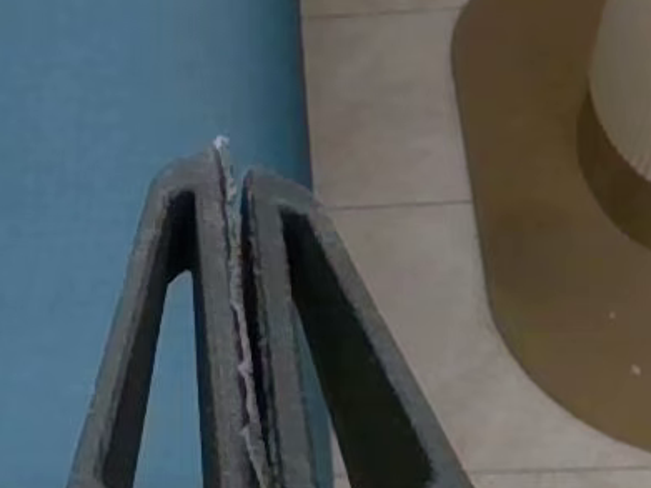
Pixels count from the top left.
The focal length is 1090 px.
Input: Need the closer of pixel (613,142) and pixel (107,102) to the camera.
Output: pixel (107,102)
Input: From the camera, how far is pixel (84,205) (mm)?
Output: 721 mm
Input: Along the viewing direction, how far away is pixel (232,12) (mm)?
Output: 834 mm
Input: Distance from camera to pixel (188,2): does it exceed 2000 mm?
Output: no
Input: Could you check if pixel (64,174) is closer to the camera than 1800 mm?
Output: yes
